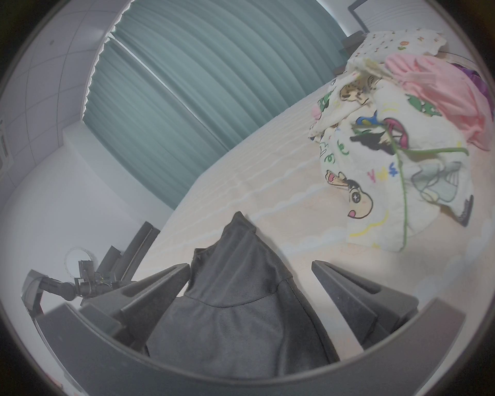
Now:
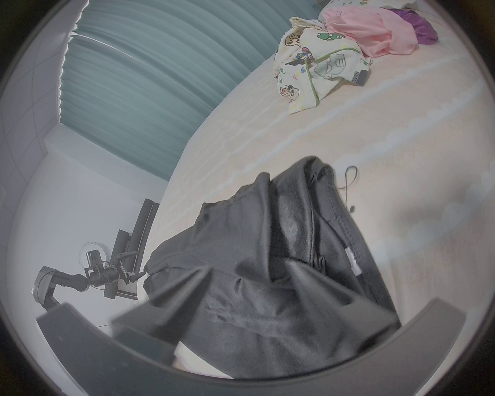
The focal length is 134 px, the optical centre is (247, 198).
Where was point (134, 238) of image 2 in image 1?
[125, 257]
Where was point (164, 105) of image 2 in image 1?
[182, 134]
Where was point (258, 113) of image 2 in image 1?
[285, 198]
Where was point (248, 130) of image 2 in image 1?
[268, 229]
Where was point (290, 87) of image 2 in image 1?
[353, 184]
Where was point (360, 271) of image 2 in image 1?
out of view
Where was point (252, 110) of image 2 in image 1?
[276, 184]
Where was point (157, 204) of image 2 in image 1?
[157, 231]
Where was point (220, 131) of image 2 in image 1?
[230, 192]
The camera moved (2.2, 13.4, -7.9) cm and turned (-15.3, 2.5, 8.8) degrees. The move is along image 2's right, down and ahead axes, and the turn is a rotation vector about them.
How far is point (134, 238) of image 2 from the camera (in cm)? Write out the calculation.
In image 1: (125, 257)
Lens distortion: too large to triangulate
Depth: about 159.8 cm
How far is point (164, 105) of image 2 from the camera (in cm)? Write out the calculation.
In image 1: (182, 134)
Lens distortion: too large to triangulate
Depth: about 125.0 cm
